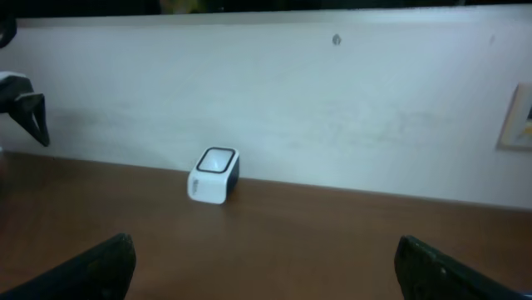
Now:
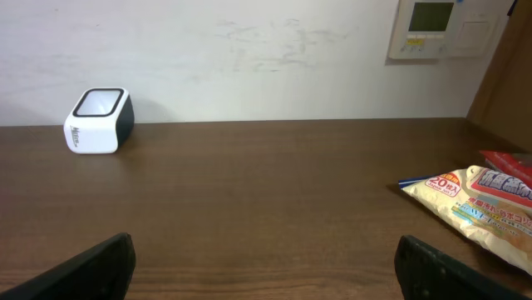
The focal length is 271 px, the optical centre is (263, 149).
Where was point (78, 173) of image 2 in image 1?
[193, 219]
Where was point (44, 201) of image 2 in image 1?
[169, 240]
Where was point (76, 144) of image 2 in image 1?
[194, 193]
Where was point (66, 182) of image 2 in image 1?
[185, 226]
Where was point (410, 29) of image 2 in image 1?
[528, 117]
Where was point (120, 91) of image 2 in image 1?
[233, 151]
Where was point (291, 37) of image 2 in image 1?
[390, 118]
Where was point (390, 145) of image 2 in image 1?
[500, 242]
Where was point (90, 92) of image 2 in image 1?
[210, 150]
